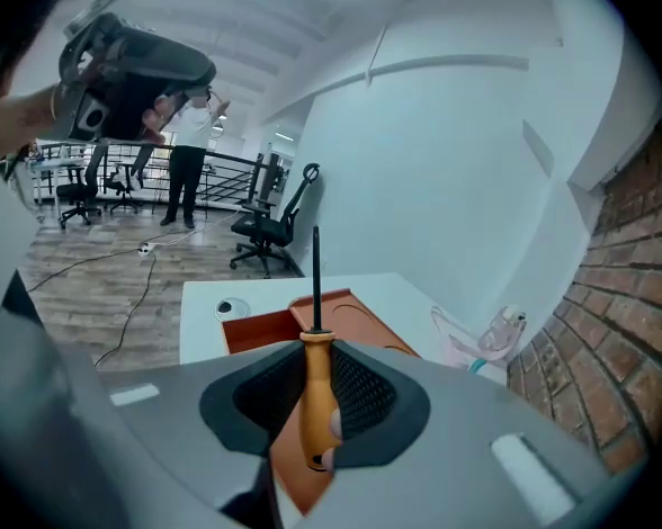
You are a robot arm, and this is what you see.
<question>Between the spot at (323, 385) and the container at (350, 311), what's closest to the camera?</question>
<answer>The spot at (323, 385).</answer>
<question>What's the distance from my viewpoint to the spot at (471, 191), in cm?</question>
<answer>63.9 centimeters.</answer>
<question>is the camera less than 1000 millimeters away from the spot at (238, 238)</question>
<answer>No.</answer>
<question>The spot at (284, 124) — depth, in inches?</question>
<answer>121.8 inches.</answer>
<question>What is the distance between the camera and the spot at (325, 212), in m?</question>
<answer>1.483 meters.</answer>
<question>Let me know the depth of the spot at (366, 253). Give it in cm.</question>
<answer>113.8 centimeters.</answer>
